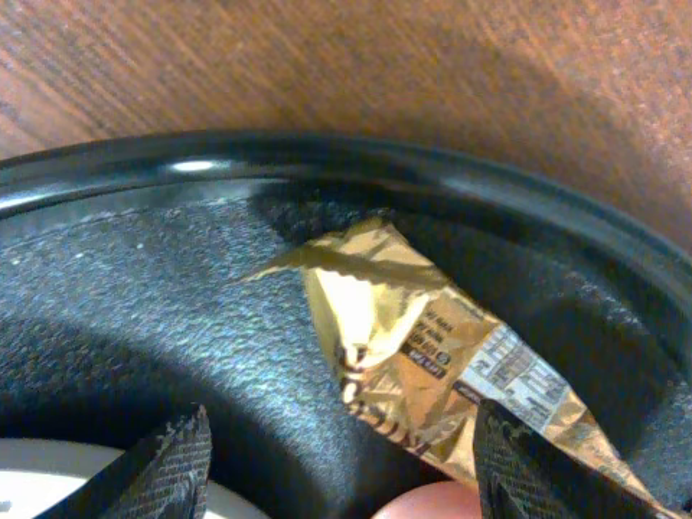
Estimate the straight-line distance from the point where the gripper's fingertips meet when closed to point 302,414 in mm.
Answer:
37

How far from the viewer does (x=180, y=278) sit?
0.11 meters

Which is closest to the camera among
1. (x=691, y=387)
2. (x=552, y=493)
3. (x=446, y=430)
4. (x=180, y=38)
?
(x=552, y=493)

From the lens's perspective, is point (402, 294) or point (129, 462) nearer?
point (129, 462)

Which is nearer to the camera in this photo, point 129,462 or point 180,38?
point 129,462

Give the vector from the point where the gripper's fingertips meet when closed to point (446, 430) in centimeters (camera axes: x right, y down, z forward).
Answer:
(2.6, 0.9, 2.2)

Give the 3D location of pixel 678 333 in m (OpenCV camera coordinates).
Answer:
(0.097, 0.022, 0.135)

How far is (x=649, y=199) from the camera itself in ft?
0.43

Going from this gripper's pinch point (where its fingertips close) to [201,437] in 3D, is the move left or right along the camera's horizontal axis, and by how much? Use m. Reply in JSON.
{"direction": "left", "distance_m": 0.027}

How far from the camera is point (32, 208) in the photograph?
90mm

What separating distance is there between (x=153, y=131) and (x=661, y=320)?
0.14 metres

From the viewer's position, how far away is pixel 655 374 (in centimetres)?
14.6

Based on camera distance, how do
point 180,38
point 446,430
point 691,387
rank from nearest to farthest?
point 180,38 → point 446,430 → point 691,387

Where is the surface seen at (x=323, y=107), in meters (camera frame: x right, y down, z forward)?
(-0.005, -0.035, 0.107)

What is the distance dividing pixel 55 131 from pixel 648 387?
17.8 cm

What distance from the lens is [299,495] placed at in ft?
0.45

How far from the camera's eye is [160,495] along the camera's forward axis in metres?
0.07

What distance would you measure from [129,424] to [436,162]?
101mm

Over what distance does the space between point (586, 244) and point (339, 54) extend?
7.5cm

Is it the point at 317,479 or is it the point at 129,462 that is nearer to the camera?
the point at 129,462

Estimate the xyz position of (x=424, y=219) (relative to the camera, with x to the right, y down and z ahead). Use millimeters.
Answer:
(19, -10, 116)

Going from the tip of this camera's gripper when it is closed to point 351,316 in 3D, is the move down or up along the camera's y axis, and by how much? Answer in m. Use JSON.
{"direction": "up", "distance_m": 0.023}

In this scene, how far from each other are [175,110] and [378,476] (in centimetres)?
11.6

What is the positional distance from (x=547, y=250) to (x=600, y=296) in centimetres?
2.5

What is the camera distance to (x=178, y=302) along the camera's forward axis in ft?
0.37

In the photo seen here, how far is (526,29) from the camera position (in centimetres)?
11.0

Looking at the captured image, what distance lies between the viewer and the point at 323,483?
5.44 inches
